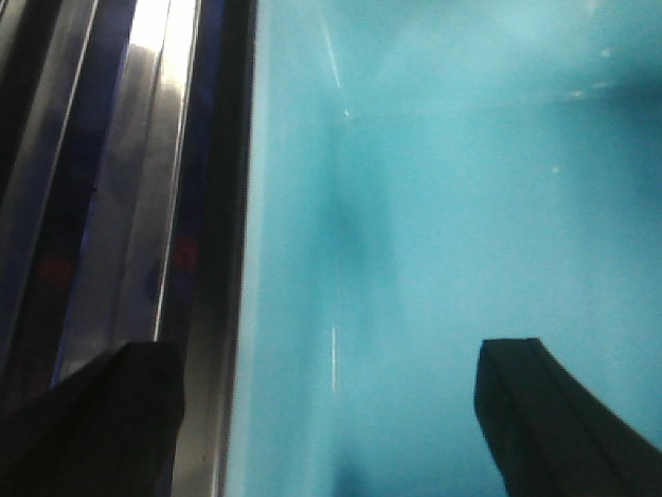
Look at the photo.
Give me the depth of the spot at <15, 358>. Round it.
Answer:
Approximately 0.23 meters.
i need the depth for the spot at <593, 165>
Round it.
Answer:
Approximately 0.24 meters.
What's the distance to the spot at <511, 259> from the camera position? Round it.
Answer:
Approximately 0.23 meters.
Q: distance between the spot at <128, 296> and the spot at <16, 343>? Round it.
Answer:
Approximately 0.05 meters.
So how far away from us is the spot at <455, 401> in this picture? Round it.
Answer:
Approximately 0.22 meters.
If I drew a straight line from the spot at <455, 401> to the spot at <621, 258>, how long would it be? Round it.
Answer:
Approximately 0.09 meters.
Give the depth of the spot at <128, 296> relative to the camera. Round it.
Answer:
Approximately 0.24 meters.
Tell me how far it is between the spot at <593, 165> and the spot at <15, 358>. Round it.
Answer:
Approximately 0.27 meters.
